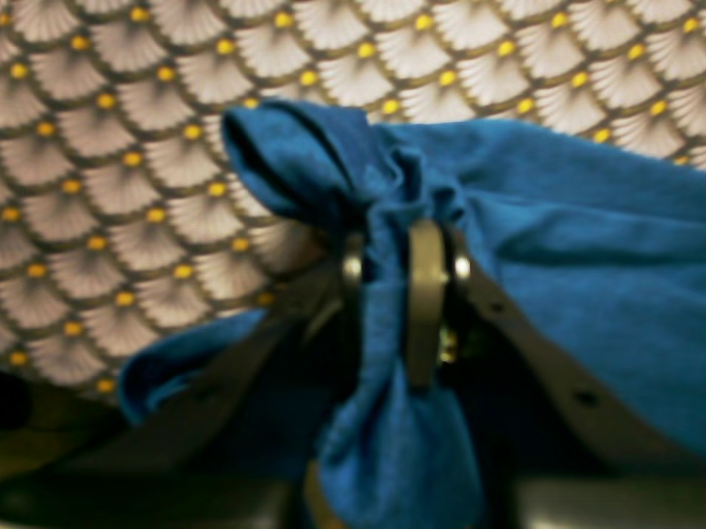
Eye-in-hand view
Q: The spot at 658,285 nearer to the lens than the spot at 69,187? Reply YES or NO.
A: YES
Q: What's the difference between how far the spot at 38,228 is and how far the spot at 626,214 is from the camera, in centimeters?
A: 3.9 cm
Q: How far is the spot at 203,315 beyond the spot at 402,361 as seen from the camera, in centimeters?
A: 7.9 cm
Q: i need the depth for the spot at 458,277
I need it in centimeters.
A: 9.5 cm
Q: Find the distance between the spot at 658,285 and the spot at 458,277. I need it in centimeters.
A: 11.3 cm
